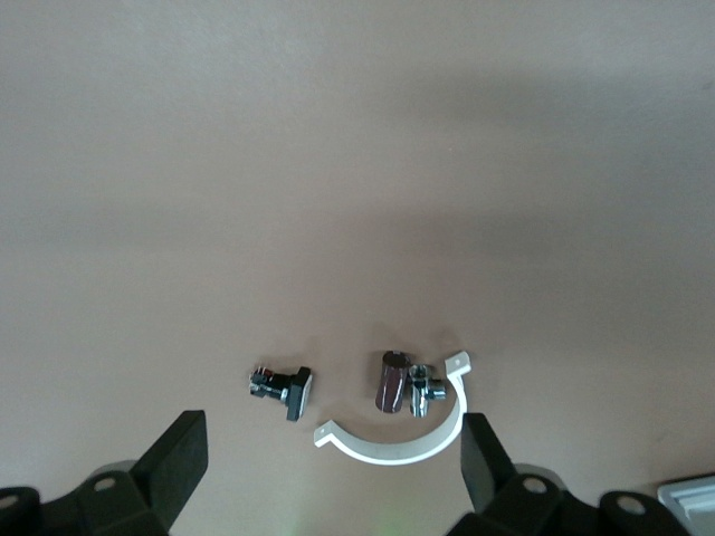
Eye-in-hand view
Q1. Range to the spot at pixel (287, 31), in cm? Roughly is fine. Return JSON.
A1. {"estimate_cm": 33}

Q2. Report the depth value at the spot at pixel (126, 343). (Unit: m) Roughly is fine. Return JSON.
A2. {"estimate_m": 0.45}

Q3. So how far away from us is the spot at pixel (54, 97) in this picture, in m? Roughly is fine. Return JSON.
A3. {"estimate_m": 0.35}

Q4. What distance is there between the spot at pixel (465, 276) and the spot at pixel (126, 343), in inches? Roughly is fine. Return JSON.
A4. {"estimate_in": 14}

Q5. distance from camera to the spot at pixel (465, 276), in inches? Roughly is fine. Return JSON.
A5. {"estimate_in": 16}

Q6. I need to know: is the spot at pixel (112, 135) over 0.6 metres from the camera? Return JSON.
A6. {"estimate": false}

